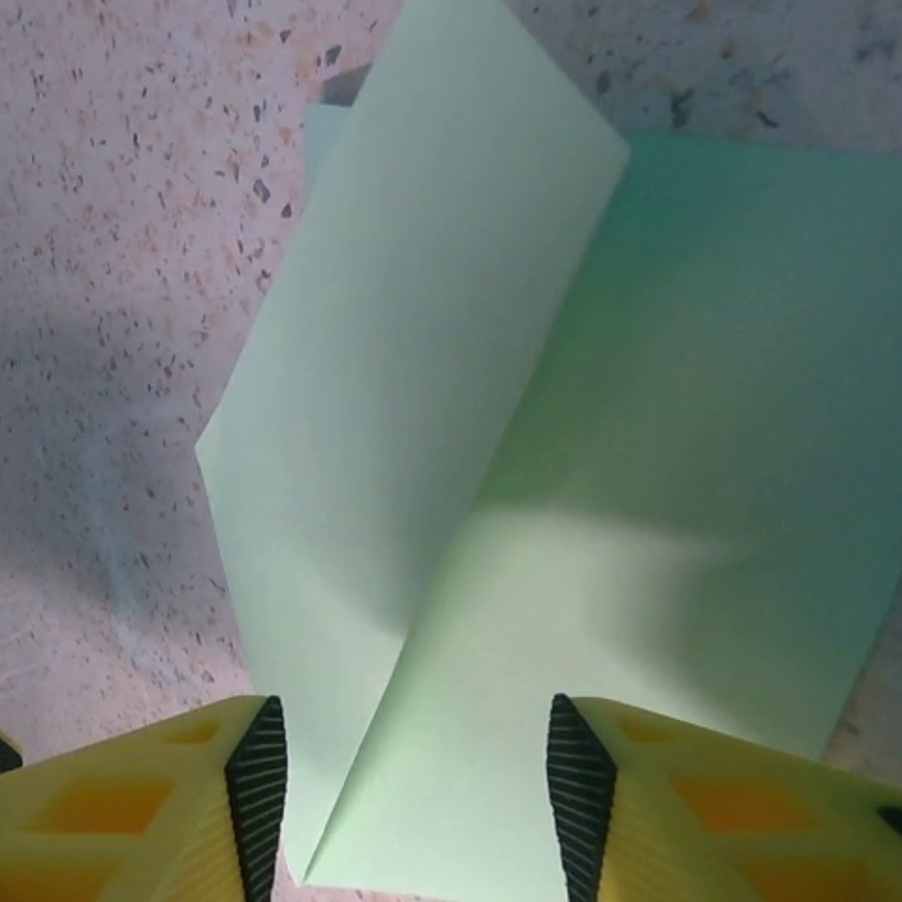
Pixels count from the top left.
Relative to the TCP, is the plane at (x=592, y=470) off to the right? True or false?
true
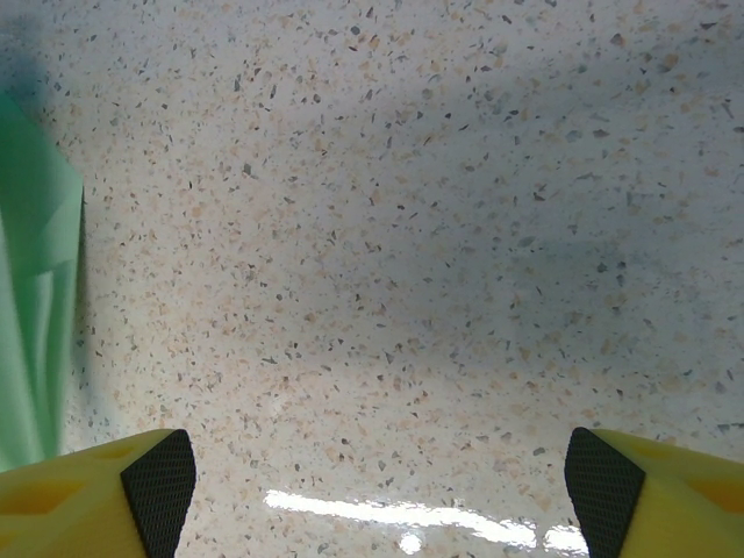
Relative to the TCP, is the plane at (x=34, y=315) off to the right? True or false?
false
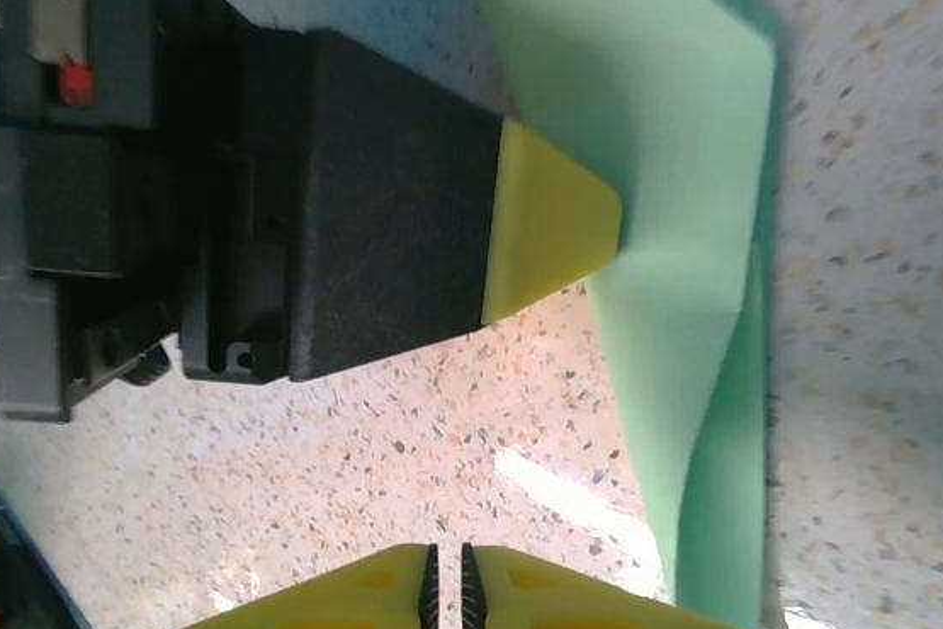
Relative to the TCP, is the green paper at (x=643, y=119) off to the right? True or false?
true
